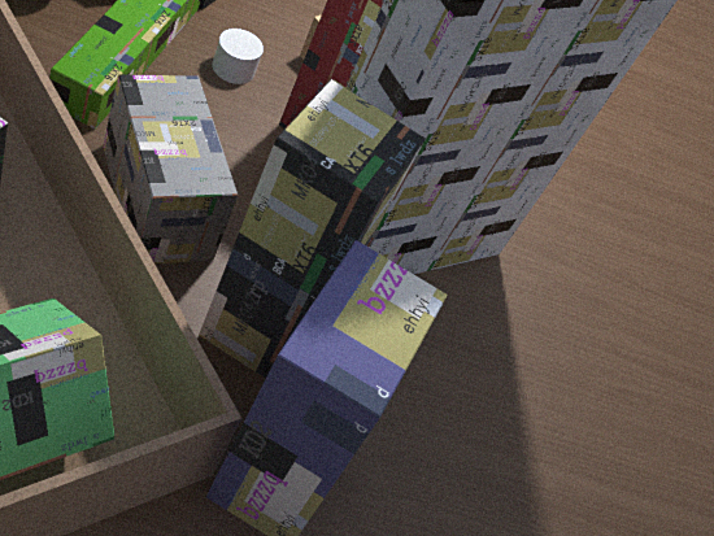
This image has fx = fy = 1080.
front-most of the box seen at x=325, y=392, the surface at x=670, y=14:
the box seen at x=325, y=392
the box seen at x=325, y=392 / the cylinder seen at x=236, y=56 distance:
42.8 cm
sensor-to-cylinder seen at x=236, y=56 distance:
90.3 cm
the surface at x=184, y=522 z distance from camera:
66.6 cm
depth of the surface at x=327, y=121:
62.7 cm
